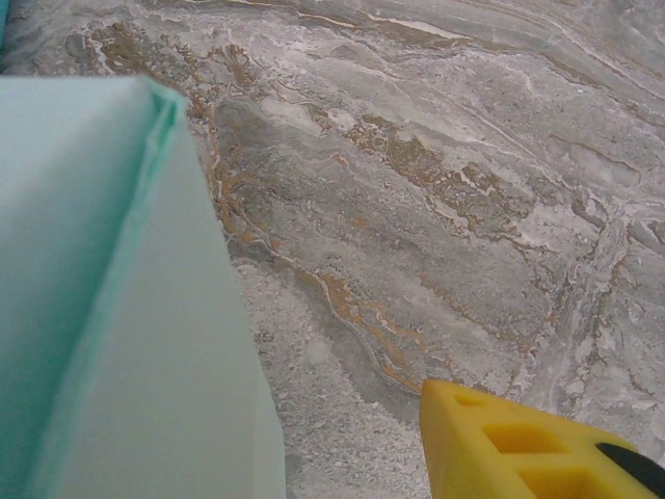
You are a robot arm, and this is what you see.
dist pixel (168, 21) to pixel (642, 325)?
(A) 61.1 centimetres (B) 33.9 centimetres

(B) 33.9 centimetres

How far do you reckon pixel (400, 199) is from pixel (559, 128)?
(A) 12.7 centimetres (B) 49.0 centimetres (C) 24.9 centimetres

(A) 12.7 centimetres

How far away does pixel (168, 21) sit from the point where this was shot?
(A) 13.8 centimetres (B) 7.9 centimetres (C) 4.5 centimetres (D) 24.1 centimetres

(D) 24.1 centimetres

how far away is pixel (418, 213) from pixel (98, 22)
(A) 12.7 centimetres (B) 7.4 centimetres (C) 37.1 centimetres (D) 21.7 centimetres

(D) 21.7 centimetres

Camera distance of pixel (642, 325)?
(A) 24.2 centimetres (B) 12.9 centimetres

(A) 24.2 centimetres

How much distance separates the camera from pixel (287, 300)?
(A) 14.2 centimetres (B) 21.2 centimetres

(B) 21.2 centimetres

More than 60 centimetres between the camera and pixel (559, 128)?
(A) No (B) Yes

(A) No

